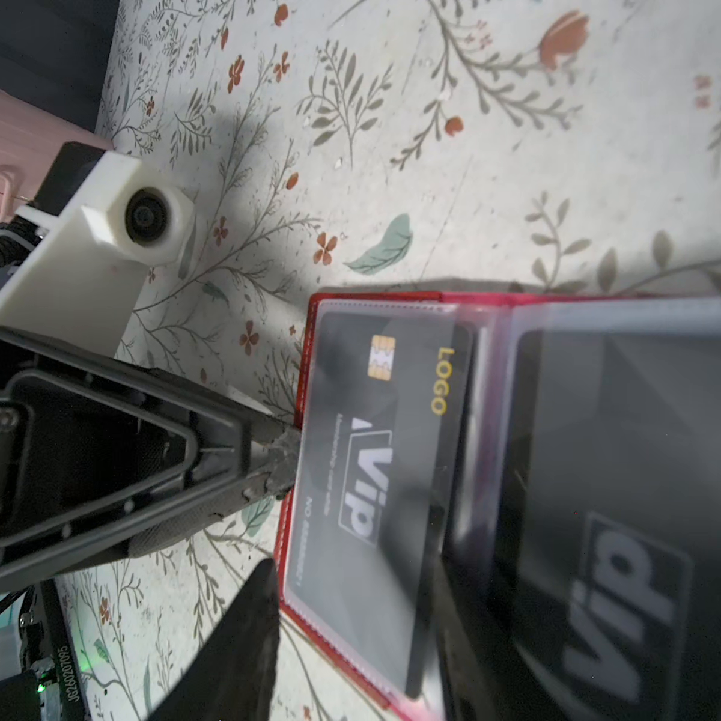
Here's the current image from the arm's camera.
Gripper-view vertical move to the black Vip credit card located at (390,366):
Up
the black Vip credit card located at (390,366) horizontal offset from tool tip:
0.7 cm right
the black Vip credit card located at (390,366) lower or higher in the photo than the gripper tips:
Higher
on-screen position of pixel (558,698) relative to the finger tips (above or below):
Below
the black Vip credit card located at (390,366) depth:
11.3 cm
